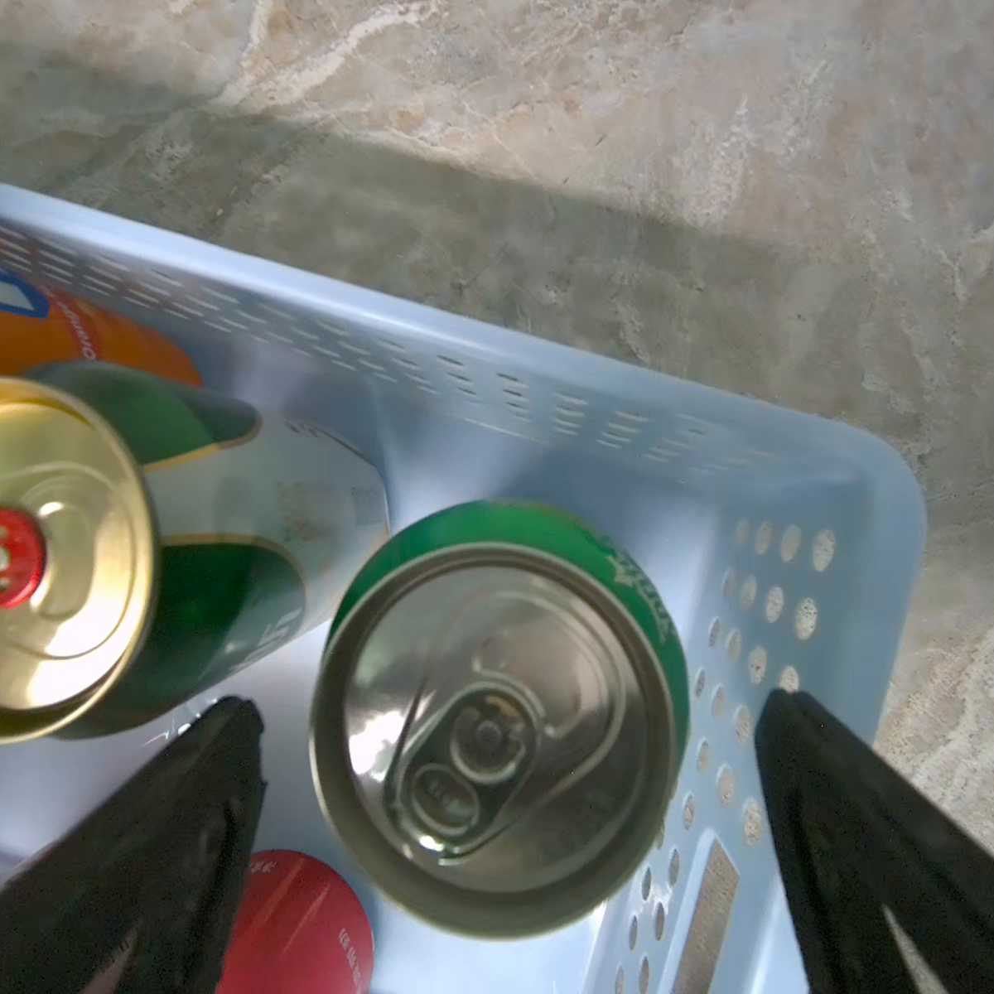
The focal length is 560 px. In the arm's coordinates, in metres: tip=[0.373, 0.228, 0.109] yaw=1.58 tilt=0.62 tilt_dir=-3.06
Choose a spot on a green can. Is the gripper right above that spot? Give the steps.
Green can: pixel (481, 840)
Where the gripper would land: (503, 810)
Offset right in the picture ≈ -0.001 m
Offset up in the picture ≈ 0.005 m (measured parallel to the ground, though from here the point appears below the landing spot)
Picture right, in the arm's axes = (cos(yaw), sin(yaw)) = (cos(1.58), sin(1.58)) = (-0.009, 1.000)
Picture up, in the arm's axes = (-sin(yaw), cos(yaw)) = (-1.000, -0.009)
Move = offset right × picture right + offset up × picture up = -0.001 × (-0.009, 1.000) + 0.005 × (-1.000, -0.009) = (-0.005, -0.001) m
New position = tip + move = (0.373, 0.228) + (-0.005, -0.001) = (0.368, 0.227) m
Length of the move = √((-0.005)² + (-0.001)²) = 0.005 m
Lined up (within 0.02 m)? 0.005 < 0.02, so yes
